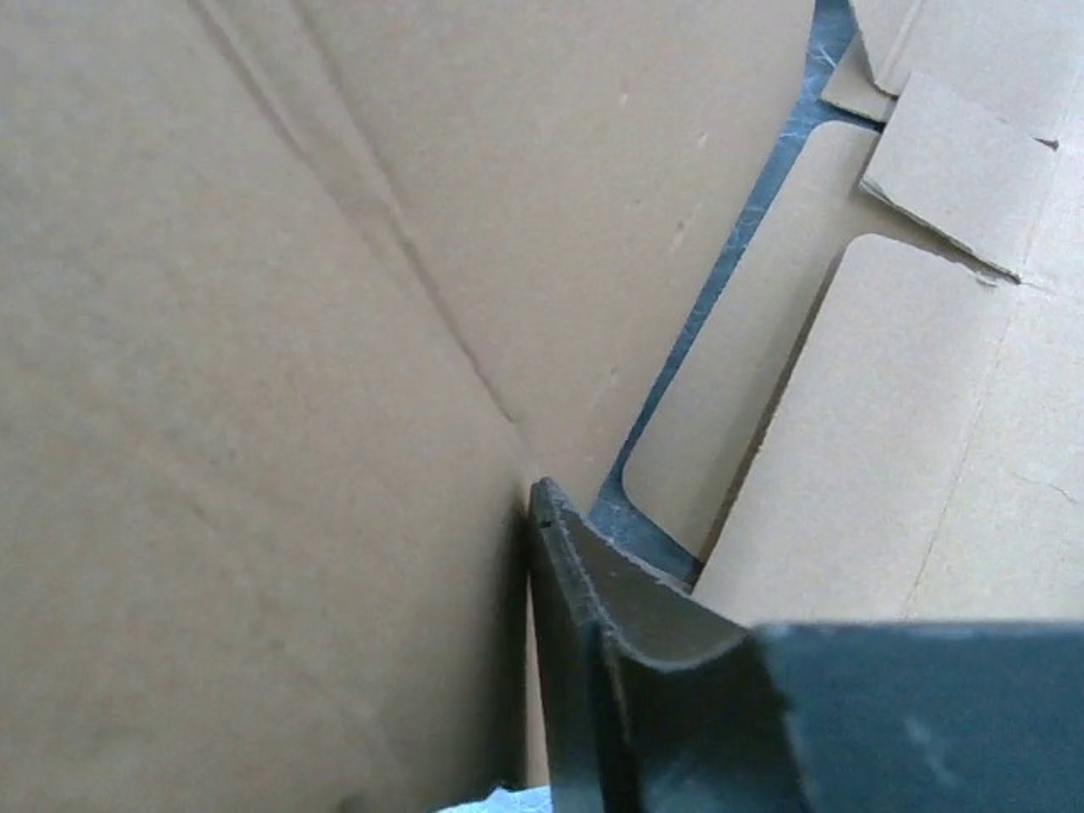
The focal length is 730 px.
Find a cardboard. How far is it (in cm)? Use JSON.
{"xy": [685, 470], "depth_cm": 23.3}
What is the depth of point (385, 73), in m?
0.096
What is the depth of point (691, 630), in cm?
7.4
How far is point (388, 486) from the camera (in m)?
0.102
